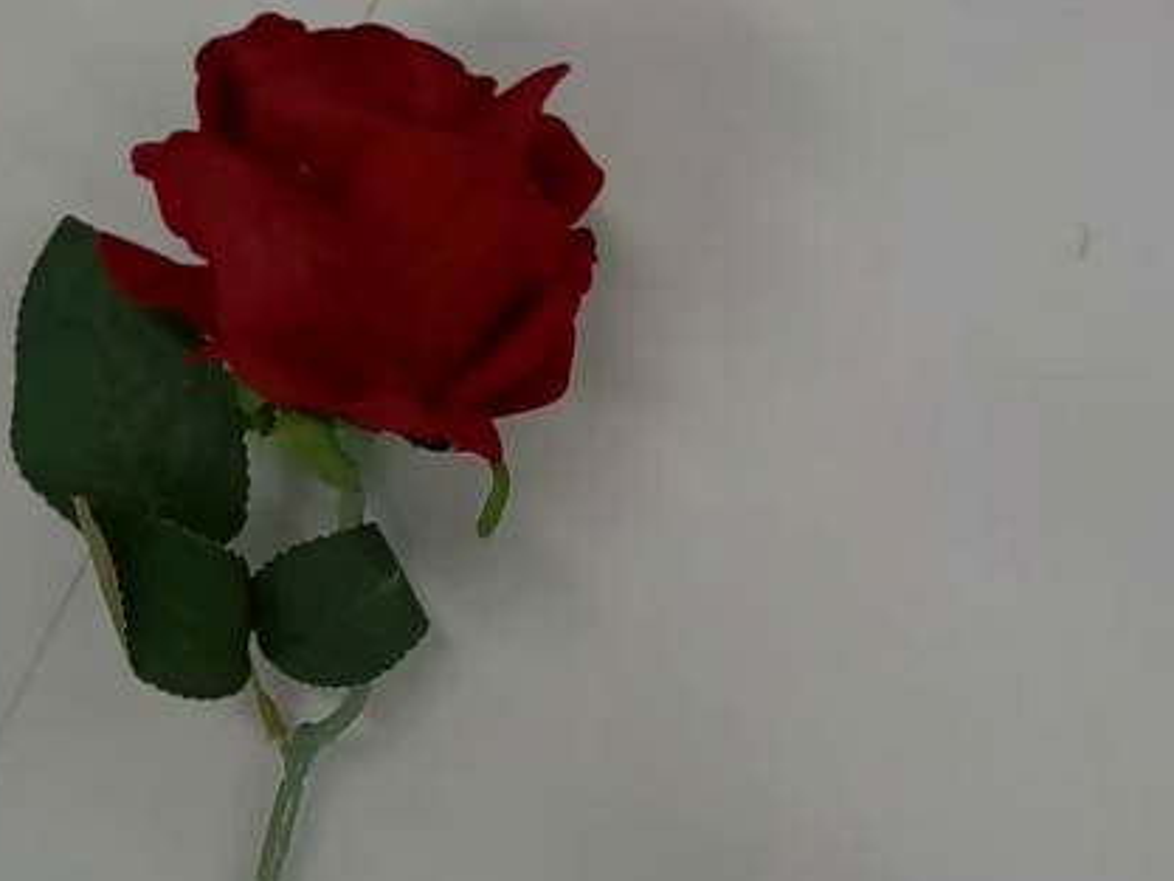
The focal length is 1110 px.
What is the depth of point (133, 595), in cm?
20.9
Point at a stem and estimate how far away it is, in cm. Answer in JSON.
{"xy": [302, 747], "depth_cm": 24.4}
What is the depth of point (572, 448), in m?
0.231
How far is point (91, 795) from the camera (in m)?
0.274
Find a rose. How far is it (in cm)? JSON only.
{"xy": [378, 229], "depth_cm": 16.2}
